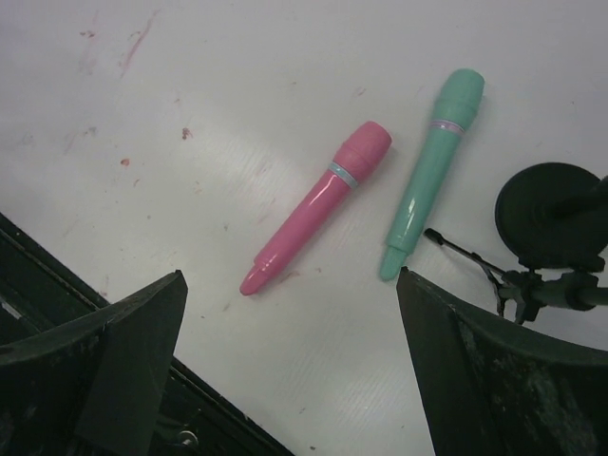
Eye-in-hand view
how far apart the spot at column 434, row 245 and the spot at column 409, row 359
Use metres. Answer in JSON.
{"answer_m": 0.124}

how far apart the spot at column 419, row 196 and the spot at column 565, row 32
Use metres. Answer in JSON.
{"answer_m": 0.253}

how far apart the spot at column 51, row 308 and the spot at column 141, row 353
Use metres. Answer in JSON.
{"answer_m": 0.478}

Compared with the spot at column 141, row 353, is the spot at column 565, row 32 farther from the camera? Answer in JSON.
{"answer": true}

For this image, determine the depth of the spot at column 419, row 196. Use metres. Answer in JSON.
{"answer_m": 0.382}

What is the distance between the camera and the spot at column 434, row 245? Use metres. Answer in JSON.
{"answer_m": 0.404}

